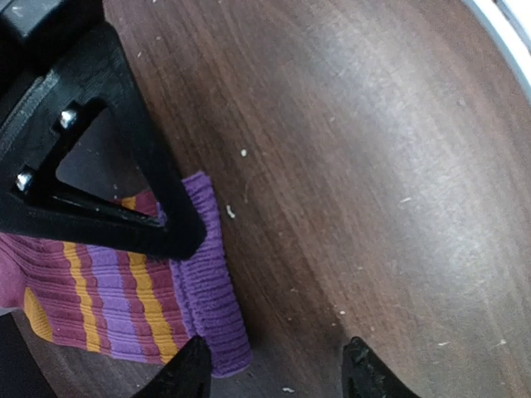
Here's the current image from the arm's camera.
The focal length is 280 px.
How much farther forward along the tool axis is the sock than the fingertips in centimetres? 2.4 cm.
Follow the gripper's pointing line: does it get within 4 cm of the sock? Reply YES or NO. NO.
